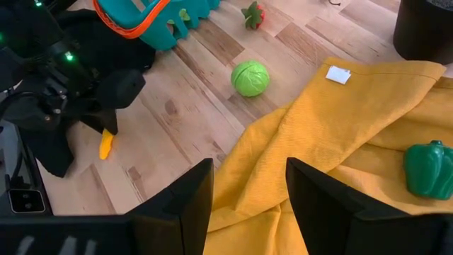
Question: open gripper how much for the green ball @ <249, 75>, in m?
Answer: ~0.05 m.

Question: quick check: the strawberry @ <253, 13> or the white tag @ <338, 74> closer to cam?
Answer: The white tag.

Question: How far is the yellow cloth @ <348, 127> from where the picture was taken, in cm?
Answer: ~26 cm.

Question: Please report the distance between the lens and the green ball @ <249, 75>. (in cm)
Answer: ~30 cm.

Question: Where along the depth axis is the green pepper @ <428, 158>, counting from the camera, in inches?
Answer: ~9 in.

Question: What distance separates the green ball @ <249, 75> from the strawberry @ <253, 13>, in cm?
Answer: ~12 cm.

